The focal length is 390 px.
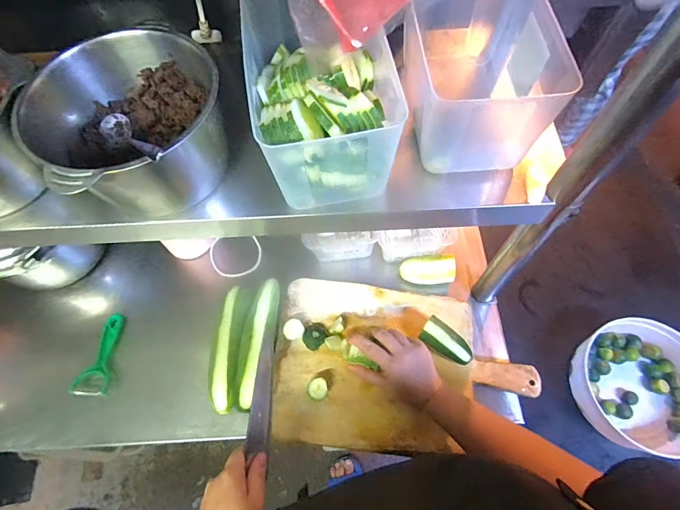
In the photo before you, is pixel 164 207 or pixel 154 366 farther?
pixel 154 366

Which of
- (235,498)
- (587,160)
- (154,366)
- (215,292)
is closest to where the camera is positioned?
(587,160)

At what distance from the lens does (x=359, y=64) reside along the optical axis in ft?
1.283

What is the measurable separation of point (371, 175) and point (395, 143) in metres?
0.039

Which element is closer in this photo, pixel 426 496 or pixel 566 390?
pixel 426 496

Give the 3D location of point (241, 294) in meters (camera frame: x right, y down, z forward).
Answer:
(-0.162, 0.065, 0.636)

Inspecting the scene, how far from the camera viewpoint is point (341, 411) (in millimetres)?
578

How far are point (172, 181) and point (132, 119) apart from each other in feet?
0.260

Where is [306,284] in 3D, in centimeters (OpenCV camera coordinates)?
(-5.7, 5.1, 66.6)

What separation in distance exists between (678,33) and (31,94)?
0.498 metres

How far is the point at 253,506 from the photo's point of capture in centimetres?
41.9

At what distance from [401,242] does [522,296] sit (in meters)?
0.279

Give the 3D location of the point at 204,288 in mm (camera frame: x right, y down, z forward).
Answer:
(-266, 65, 761)

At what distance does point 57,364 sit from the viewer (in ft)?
2.319

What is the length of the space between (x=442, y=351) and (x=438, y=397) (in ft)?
0.285

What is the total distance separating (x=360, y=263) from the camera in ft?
2.439

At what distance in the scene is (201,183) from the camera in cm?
41.1

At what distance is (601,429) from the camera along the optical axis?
621 mm

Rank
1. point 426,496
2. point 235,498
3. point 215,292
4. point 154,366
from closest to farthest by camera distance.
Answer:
1. point 426,496
2. point 235,498
3. point 154,366
4. point 215,292

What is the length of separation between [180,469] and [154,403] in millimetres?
916

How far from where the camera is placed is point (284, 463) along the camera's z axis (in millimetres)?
1250

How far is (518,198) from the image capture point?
40.7cm

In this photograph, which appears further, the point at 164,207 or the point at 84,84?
the point at 164,207
